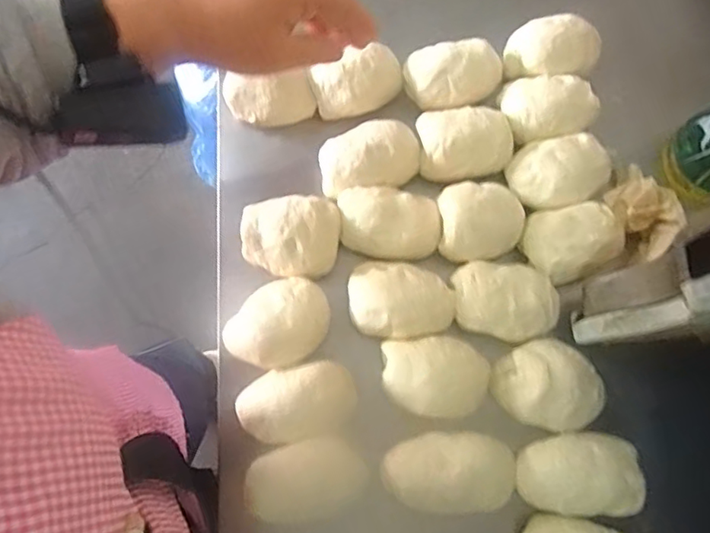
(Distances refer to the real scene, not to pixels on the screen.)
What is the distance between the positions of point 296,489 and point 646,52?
0.475 metres

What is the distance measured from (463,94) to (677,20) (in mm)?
212

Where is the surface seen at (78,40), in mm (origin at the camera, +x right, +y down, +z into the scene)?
(-155, -126, 323)

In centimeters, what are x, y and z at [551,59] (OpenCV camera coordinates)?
(16.2, -17.0, 48.7)

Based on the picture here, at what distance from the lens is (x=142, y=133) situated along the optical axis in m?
0.340

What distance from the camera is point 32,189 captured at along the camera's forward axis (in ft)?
4.257

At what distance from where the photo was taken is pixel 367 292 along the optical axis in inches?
17.29

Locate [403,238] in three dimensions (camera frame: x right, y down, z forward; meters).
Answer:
(0.037, -0.021, 0.447)

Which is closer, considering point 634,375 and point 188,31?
point 188,31

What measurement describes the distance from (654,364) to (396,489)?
34.5 centimetres

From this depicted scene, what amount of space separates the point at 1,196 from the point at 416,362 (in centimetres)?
121.3

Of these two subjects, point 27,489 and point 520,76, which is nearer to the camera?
point 27,489

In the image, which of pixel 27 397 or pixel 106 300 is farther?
pixel 106 300

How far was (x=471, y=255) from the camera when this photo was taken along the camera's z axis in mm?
458

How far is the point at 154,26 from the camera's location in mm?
343

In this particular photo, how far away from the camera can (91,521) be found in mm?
201

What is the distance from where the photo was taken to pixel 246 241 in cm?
44.9

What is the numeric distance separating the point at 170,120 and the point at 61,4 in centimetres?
8.4

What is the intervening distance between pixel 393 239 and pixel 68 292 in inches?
42.65

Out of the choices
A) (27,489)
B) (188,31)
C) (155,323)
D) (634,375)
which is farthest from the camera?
(155,323)

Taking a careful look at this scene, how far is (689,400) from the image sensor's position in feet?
1.886

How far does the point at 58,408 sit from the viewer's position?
0.205 metres

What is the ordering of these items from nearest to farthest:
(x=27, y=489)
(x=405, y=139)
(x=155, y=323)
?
1. (x=27, y=489)
2. (x=405, y=139)
3. (x=155, y=323)
